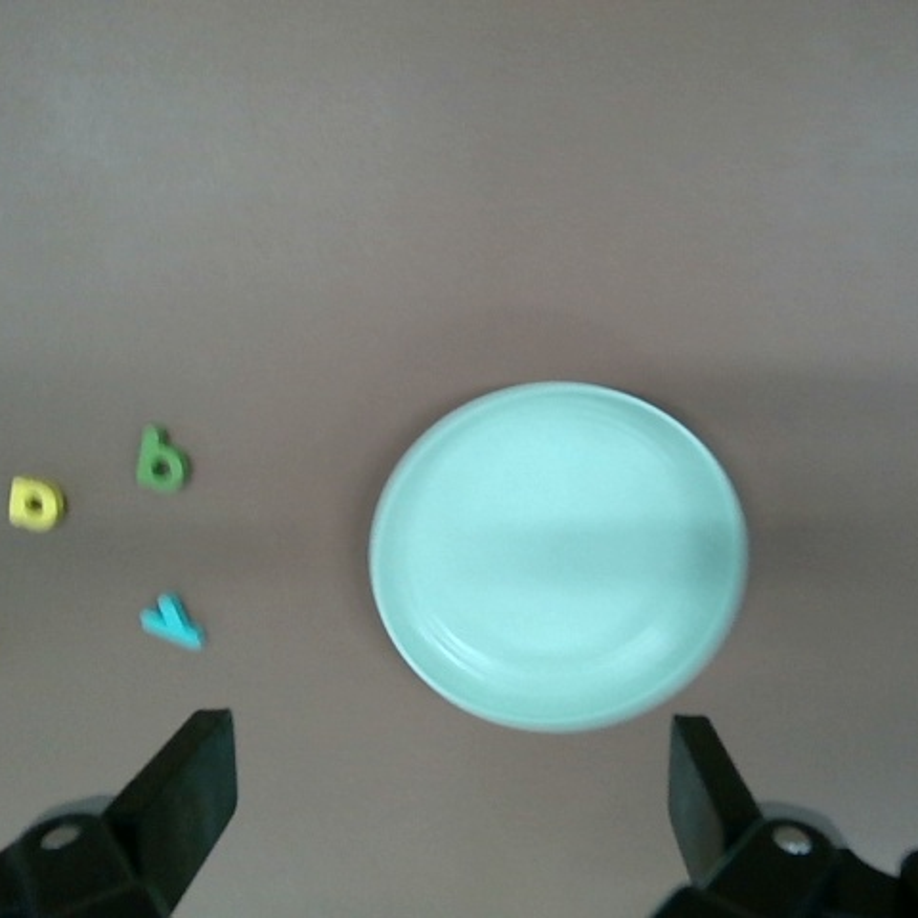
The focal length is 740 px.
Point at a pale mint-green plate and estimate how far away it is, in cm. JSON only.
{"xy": [561, 526], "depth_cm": 40.9}
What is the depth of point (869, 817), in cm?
46.8
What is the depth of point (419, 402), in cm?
39.5
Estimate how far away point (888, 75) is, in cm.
35.5
